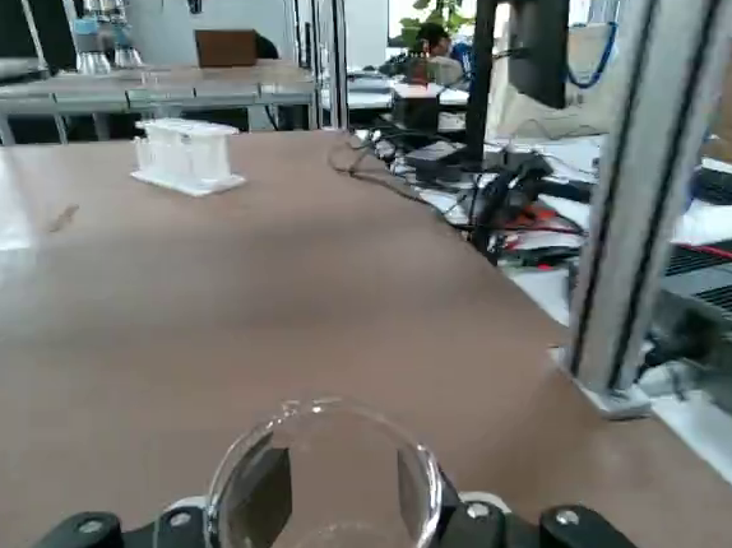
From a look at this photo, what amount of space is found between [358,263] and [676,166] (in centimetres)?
36.3

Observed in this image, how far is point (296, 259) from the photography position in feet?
1.952

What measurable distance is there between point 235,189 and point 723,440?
77.6 cm

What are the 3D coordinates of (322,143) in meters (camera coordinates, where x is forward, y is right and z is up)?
(1.239, -0.109, 0.325)

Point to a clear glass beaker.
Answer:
[327, 472]

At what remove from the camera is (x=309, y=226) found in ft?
2.302

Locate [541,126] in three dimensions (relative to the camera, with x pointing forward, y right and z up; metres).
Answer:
(1.266, 0.451, 0.379)

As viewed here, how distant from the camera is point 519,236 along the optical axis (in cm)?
64.8

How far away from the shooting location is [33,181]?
0.952 meters

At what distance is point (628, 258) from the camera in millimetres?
303

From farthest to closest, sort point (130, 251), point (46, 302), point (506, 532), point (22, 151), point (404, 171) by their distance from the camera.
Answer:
1. point (22, 151)
2. point (404, 171)
3. point (130, 251)
4. point (46, 302)
5. point (506, 532)

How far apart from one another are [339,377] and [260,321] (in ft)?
0.386

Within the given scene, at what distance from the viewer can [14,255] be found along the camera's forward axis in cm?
62.1

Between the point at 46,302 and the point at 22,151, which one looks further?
the point at 22,151

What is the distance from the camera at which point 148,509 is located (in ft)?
0.914

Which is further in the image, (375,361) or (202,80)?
(202,80)

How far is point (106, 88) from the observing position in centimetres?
197.1

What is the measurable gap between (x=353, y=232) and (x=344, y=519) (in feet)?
1.725
